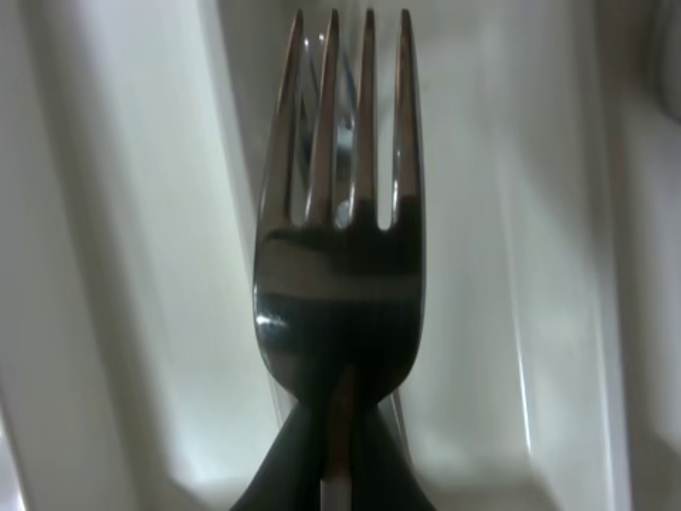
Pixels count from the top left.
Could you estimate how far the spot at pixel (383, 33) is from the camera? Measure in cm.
roughly 17.1 centimeters
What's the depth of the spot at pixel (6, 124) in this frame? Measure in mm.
roughly 172 millimeters
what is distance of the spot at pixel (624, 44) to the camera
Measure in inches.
roughly 6.8 inches
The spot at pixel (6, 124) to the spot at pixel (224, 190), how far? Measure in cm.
roughly 8.5 centimeters
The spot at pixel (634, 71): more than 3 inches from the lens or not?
yep
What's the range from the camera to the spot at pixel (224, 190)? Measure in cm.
roughly 18.8 centimeters
